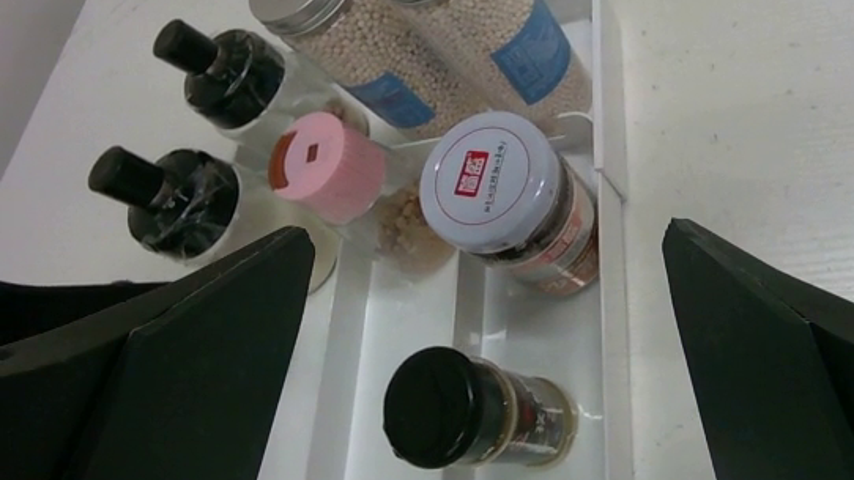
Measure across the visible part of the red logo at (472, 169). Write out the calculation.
Actual size ~ 2.0 cm
Edge pixels: (464, 196), (479, 151)
Size in the image = sqrt((479 - 464)**2 + (196 - 151)**2) = 47 px
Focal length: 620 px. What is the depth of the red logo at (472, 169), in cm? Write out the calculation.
Distance from the camera = focal length * actual size / size in the image = 620 * 2.0 / 47 = 26.4 cm
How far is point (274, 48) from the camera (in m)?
0.374
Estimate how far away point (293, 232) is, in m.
0.139
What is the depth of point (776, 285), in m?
0.099
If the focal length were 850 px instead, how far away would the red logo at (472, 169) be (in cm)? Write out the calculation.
Distance from the camera = focal length * actual size / size in the image = 850 * 2.0 / 47 = 36.2 cm
